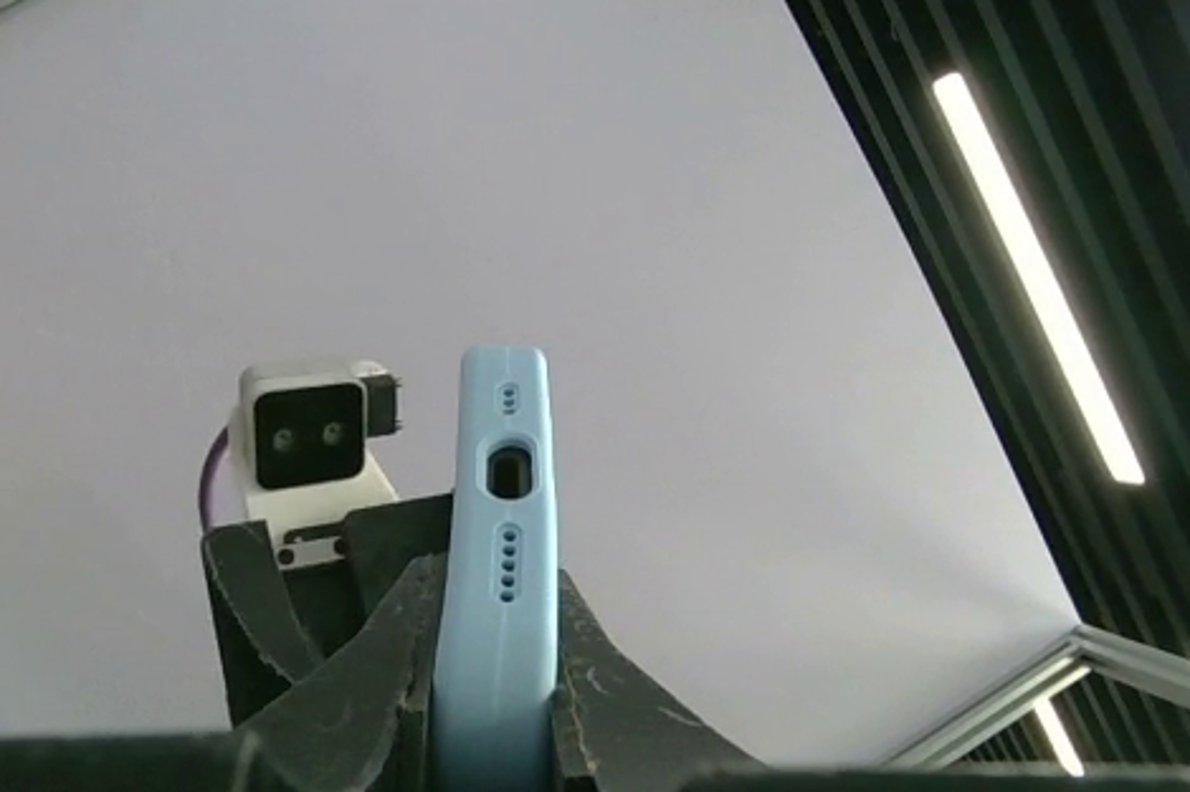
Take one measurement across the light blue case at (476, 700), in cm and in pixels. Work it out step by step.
Actual size: about 1.1 cm
Edge pixels: (434, 700), (550, 700)
Apparent size = 550 - 434 = 116 px
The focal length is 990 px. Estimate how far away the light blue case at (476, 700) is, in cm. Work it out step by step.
Distance from the camera = focal length * actual size / apparent size = 990 * 1.1 / 116 = 9.4 cm
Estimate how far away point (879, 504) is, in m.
0.961
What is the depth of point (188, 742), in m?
0.035
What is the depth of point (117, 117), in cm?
83.4
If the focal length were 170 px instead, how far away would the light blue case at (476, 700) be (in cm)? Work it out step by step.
Distance from the camera = focal length * actual size / apparent size = 170 * 1.1 / 116 = 1.6 cm
